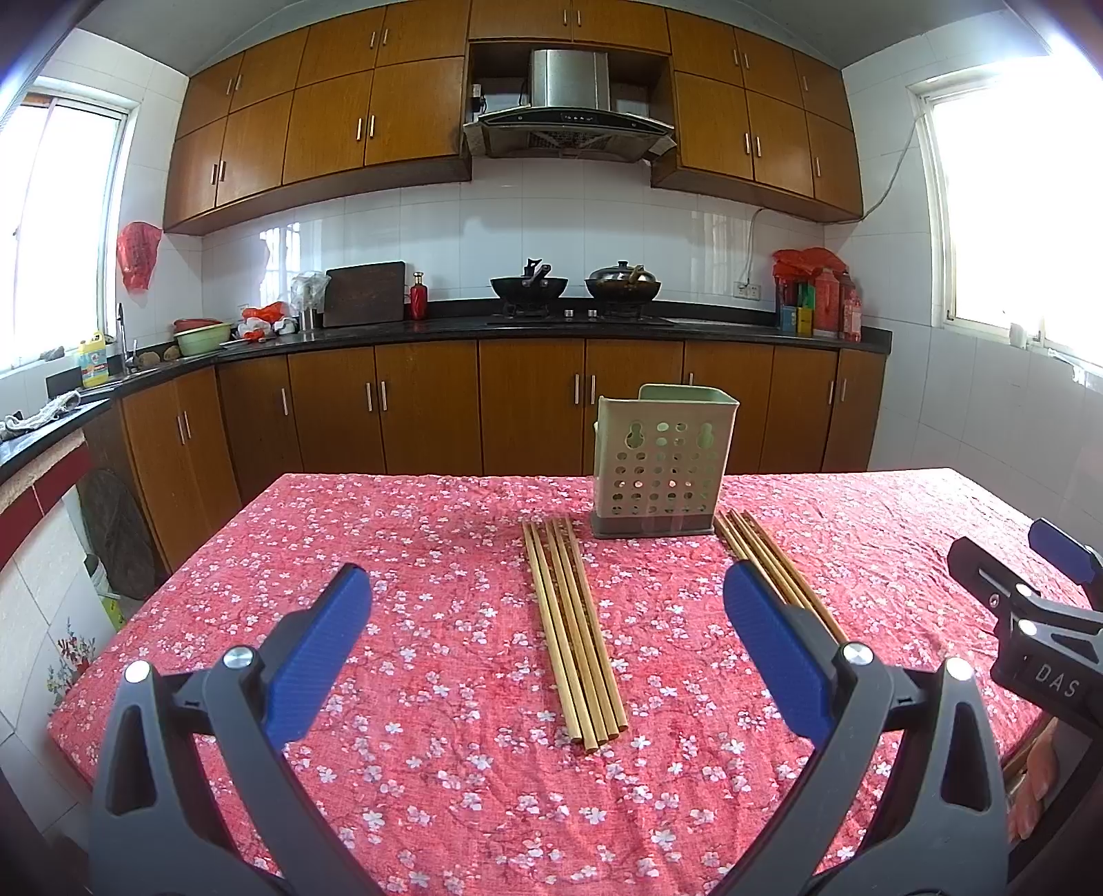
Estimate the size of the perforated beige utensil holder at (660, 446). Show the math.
Real span ~ 15.7 cm
Edge pixels: (662, 536), (668, 385)
Span in the image = sqrt((668 - 662)**2 + (536 - 385)**2) = 151 px
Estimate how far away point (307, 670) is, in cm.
7.0
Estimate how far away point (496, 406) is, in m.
1.530
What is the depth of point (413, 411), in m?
1.504
